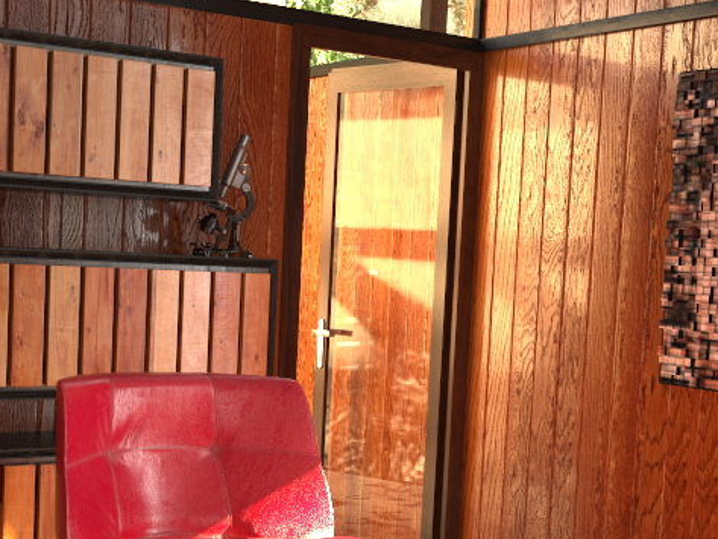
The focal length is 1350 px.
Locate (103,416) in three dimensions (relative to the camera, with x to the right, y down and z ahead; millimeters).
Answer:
(-518, 299, 2726)

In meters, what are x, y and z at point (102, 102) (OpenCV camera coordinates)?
(-0.66, -0.43, 3.52)

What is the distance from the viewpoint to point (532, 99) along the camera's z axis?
4384mm

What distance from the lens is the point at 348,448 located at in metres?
4.98

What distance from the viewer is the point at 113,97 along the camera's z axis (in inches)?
139

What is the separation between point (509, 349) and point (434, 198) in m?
0.62

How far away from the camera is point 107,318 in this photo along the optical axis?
3547mm

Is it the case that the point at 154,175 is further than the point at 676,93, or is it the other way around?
the point at 676,93

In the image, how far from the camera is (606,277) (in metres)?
4.06

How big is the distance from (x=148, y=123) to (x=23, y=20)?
1.57ft

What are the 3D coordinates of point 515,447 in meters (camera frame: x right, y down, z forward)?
(0.51, 0.58, 4.38)

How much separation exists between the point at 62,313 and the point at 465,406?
1.63 meters

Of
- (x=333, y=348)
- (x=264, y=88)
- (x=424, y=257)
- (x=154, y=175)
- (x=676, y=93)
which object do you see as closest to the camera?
(x=154, y=175)

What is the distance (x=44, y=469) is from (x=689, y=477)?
69.6 inches

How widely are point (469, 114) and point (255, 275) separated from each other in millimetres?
1156

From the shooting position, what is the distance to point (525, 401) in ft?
14.3

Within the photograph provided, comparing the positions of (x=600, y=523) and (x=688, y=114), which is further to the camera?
(x=600, y=523)

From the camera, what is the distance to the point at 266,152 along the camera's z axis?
4.16 metres

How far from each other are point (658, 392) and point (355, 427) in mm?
1414

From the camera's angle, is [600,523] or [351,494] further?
[351,494]

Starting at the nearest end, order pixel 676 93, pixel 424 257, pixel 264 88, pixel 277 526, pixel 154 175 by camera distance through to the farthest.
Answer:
pixel 277 526 → pixel 154 175 → pixel 676 93 → pixel 264 88 → pixel 424 257

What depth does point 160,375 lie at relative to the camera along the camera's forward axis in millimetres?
2858

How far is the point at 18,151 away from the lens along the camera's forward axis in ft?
11.2
